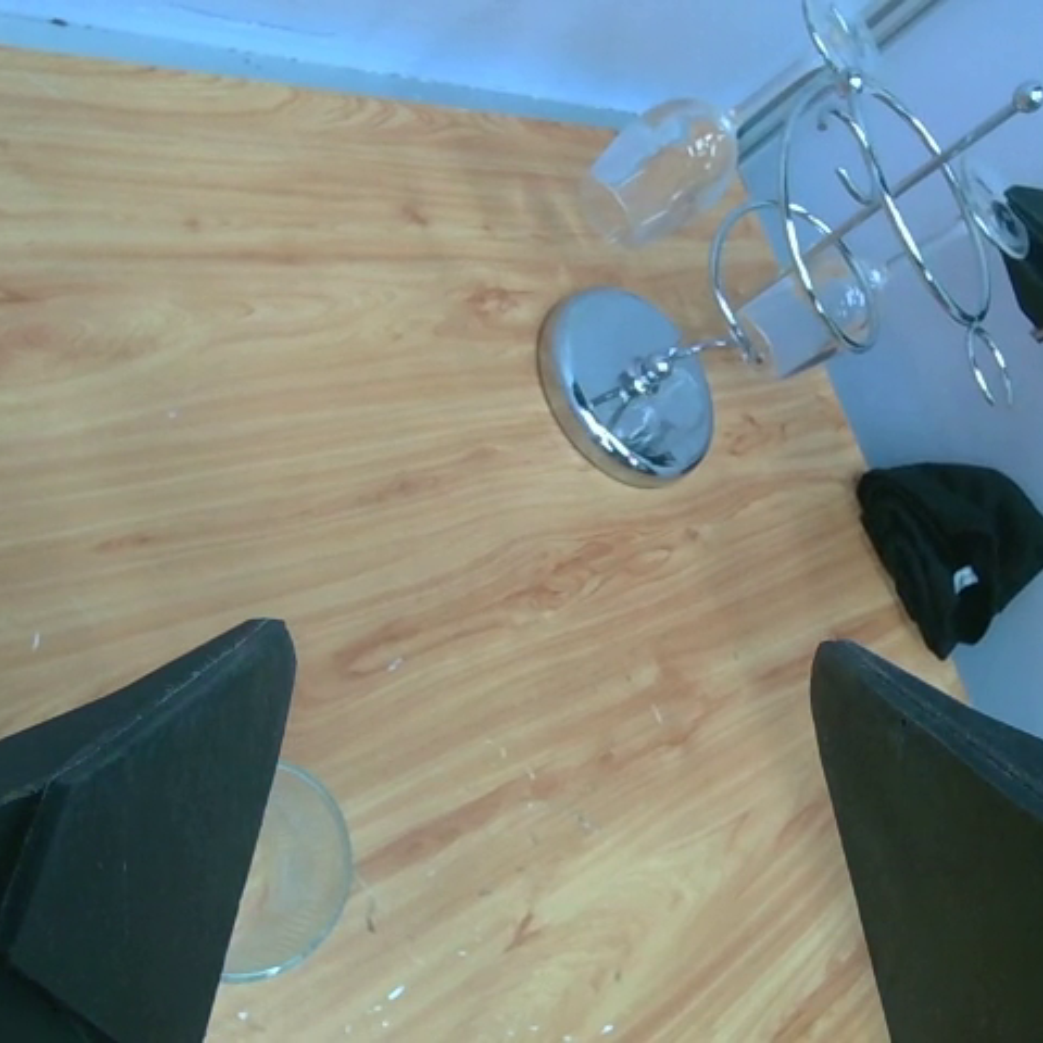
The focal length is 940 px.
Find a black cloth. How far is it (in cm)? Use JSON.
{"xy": [965, 542], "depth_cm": 75.8}
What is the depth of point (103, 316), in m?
0.442
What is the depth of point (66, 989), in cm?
8.3
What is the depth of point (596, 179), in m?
0.593
